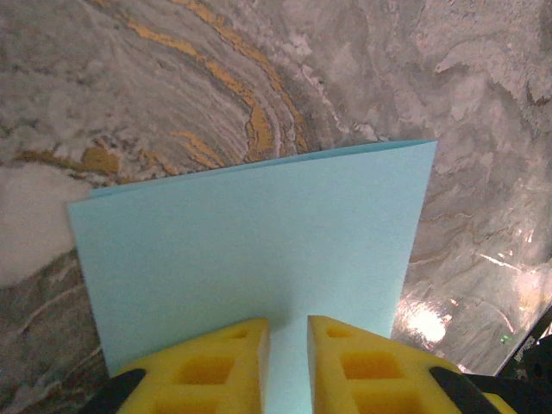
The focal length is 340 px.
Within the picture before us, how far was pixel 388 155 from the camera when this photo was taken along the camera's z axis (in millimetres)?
100

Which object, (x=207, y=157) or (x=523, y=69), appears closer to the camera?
(x=207, y=157)

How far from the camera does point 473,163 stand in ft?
0.47

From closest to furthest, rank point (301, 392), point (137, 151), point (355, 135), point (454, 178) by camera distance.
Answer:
point (137, 151), point (355, 135), point (301, 392), point (454, 178)

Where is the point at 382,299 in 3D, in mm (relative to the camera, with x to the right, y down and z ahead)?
(39, 35, 128)

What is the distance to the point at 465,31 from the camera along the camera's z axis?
10.8 centimetres

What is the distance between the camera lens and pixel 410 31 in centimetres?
9.2

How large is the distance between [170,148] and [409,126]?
0.08 meters

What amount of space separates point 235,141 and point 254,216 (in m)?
0.02

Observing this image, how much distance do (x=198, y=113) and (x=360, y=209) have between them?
0.06m

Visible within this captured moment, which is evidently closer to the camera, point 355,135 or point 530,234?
point 355,135

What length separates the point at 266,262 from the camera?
0.08 m

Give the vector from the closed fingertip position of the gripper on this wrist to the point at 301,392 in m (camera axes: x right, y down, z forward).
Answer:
(0.006, 0.029, 0.024)

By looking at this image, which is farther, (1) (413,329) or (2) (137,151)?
(1) (413,329)

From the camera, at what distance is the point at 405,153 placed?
0.346 ft

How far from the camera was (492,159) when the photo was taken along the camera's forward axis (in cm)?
15.5

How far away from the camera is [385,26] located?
0.280ft

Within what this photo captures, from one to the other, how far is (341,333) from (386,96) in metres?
0.06

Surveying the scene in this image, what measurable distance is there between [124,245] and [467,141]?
130mm

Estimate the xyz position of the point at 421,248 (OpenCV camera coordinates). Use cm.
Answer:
(5.8, 1.7, 13.8)

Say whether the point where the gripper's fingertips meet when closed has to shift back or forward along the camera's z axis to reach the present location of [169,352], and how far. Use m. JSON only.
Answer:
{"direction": "back", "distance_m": 0.023}

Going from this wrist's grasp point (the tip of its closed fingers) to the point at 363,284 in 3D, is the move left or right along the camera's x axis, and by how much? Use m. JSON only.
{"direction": "right", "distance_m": 0.027}

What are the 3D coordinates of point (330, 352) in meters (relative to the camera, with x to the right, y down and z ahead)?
(0.010, 0.030, 0.070)

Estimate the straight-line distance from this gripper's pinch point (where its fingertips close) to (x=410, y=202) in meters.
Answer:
0.06

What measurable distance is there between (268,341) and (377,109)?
0.230ft

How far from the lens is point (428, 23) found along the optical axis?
95mm

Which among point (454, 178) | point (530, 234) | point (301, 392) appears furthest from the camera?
point (530, 234)
